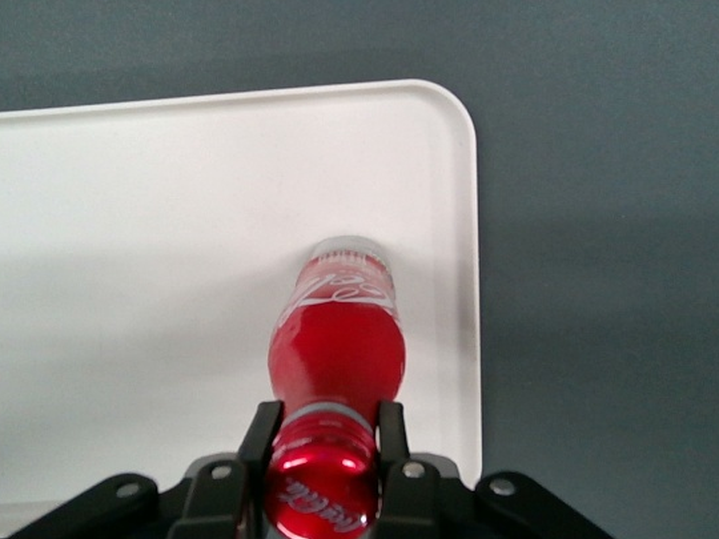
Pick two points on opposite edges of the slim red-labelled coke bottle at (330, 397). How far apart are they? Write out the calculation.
Physical size ~ 3.5 cm
Edge pixels: (278, 397), (393, 397)
Size in the image = 393 - 278 = 115 px
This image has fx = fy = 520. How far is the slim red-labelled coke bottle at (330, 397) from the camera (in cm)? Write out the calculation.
Distance = focal length * physical size / size in the image = 520 * 3.5 / 115 = 15.8 cm
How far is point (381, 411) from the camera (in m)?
0.139
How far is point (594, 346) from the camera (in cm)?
31.6
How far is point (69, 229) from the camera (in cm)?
29.3
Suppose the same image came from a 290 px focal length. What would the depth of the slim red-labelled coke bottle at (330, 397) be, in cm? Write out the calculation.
Distance = focal length * physical size / size in the image = 290 * 3.5 / 115 = 8.8 cm
